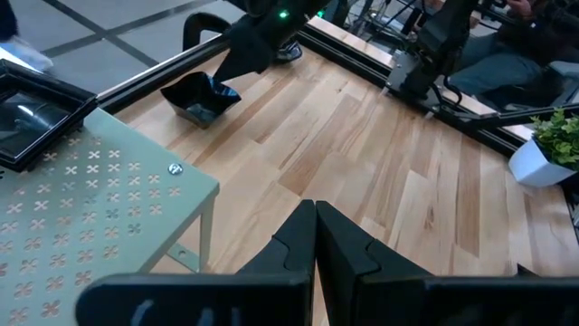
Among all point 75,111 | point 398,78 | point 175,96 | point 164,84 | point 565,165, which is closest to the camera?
point 75,111

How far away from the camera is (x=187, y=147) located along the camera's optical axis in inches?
15.68

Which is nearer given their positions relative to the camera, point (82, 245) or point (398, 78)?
point (82, 245)

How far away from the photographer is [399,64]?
68.1cm

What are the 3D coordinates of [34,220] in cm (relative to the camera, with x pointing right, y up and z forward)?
(-13.3, -2.8, 15.0)

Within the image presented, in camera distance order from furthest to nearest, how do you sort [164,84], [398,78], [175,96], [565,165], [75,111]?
[398,78] > [565,165] > [164,84] > [175,96] > [75,111]

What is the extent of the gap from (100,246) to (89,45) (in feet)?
7.222

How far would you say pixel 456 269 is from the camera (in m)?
0.396

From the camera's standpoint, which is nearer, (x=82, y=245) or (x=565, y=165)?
(x=82, y=245)

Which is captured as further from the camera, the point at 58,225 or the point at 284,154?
the point at 284,154

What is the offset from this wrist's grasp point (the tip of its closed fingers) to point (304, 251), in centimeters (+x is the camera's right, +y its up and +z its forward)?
(-0.7, -0.1, -4.2)

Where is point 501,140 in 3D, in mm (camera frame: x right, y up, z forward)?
(448, 53, 619)

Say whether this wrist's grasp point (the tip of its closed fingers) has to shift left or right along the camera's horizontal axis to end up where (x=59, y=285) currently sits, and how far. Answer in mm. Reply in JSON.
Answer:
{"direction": "left", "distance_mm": 118}

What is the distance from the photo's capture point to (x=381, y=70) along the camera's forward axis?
677 millimetres

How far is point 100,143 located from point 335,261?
182 mm

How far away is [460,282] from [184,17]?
108.54 inches

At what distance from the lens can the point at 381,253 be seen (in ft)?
0.221

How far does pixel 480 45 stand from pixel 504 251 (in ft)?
4.927

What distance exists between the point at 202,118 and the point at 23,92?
25.1 cm

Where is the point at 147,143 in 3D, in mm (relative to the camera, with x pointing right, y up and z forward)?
(-99, 15, 201)

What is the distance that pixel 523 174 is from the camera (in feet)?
1.839

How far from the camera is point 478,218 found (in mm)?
473

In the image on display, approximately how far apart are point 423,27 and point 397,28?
2495 mm

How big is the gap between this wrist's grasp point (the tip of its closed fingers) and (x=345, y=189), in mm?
329

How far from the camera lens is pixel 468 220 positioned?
18.24 inches

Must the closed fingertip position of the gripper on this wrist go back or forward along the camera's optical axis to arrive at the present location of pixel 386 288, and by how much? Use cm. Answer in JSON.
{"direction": "back", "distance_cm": 6.1}

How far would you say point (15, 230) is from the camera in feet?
0.473
